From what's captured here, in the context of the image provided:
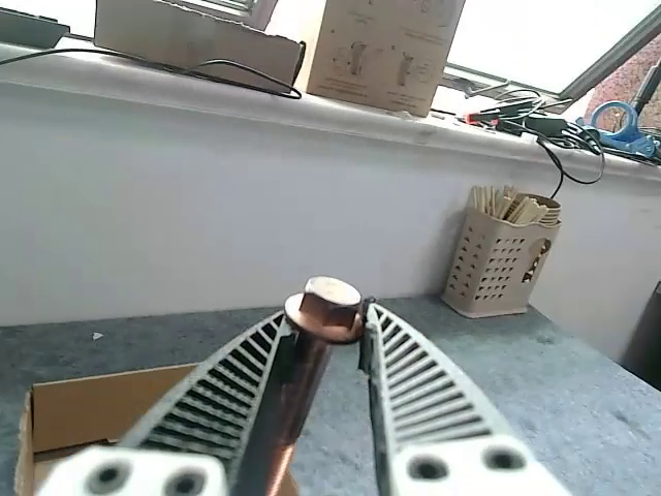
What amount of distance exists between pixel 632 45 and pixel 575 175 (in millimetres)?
285

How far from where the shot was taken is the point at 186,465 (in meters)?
0.074

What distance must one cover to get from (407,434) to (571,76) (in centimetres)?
95.1

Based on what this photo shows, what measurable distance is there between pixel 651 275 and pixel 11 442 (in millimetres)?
1188

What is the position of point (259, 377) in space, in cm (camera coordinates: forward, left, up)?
(10.0, 1.5, -2.8)

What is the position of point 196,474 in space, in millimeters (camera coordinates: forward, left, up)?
(72, 21, -35)

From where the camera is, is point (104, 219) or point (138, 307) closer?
point (104, 219)

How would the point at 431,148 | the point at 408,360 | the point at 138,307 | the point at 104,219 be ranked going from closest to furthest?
the point at 408,360, the point at 104,219, the point at 138,307, the point at 431,148

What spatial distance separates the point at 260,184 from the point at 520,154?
0.383m

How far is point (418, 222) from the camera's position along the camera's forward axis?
668mm

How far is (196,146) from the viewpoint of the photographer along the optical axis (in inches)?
18.78

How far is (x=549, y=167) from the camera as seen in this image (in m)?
0.750

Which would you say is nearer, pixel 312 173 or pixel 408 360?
pixel 408 360

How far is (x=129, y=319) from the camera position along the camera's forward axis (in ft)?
1.688

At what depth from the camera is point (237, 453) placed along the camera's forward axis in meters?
0.082

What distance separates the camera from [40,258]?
17.83 inches

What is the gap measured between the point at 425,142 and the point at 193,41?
0.290 metres

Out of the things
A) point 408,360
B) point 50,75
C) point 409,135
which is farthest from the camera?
point 409,135

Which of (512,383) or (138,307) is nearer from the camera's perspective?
(138,307)

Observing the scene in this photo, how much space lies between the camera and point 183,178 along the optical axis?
48.4 cm

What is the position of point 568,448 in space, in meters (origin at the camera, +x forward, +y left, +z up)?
(0.477, -0.243, -0.204)

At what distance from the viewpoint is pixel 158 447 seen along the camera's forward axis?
0.263 ft

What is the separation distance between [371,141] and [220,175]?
190 millimetres
